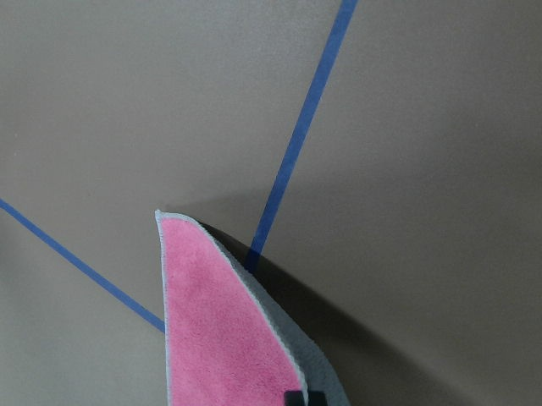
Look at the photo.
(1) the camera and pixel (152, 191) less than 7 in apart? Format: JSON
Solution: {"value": false}
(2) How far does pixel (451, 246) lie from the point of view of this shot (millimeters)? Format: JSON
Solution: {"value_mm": 240}
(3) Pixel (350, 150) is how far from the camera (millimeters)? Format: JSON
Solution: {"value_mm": 263}
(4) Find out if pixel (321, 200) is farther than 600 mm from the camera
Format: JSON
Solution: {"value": false}
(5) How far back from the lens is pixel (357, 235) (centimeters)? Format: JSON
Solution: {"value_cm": 26.6}
